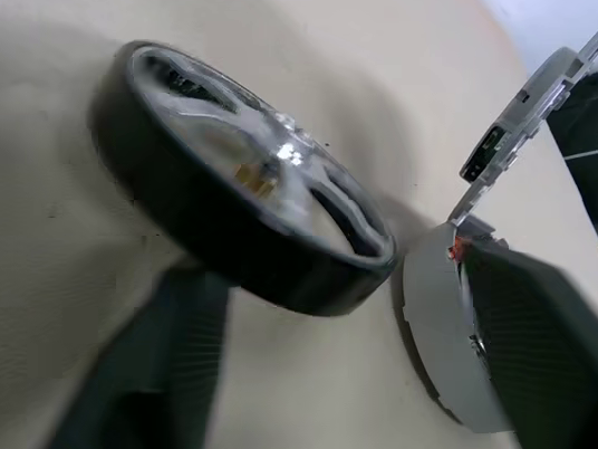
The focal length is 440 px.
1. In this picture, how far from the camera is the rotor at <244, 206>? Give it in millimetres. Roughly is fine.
77
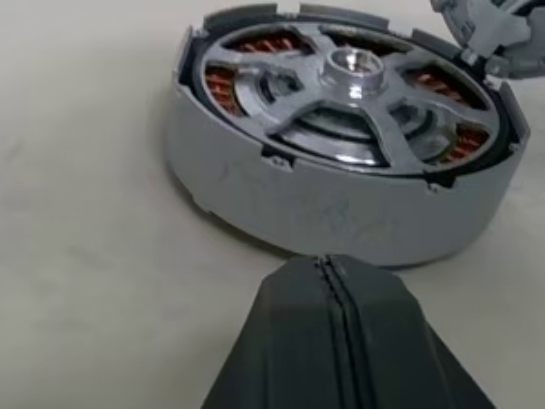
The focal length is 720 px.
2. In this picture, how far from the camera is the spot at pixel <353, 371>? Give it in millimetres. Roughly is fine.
67
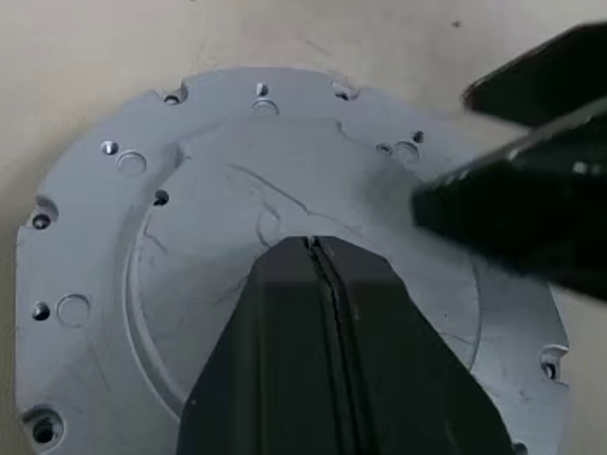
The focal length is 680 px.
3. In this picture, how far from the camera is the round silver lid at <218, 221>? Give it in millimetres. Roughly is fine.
109
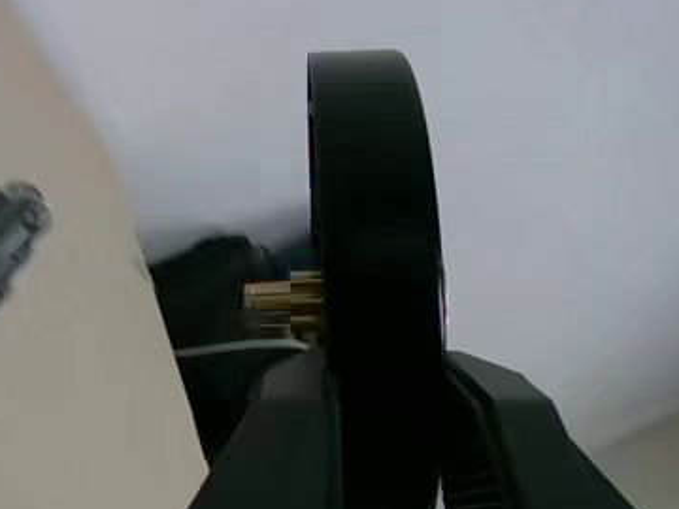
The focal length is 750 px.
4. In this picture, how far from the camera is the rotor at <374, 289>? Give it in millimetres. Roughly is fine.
90
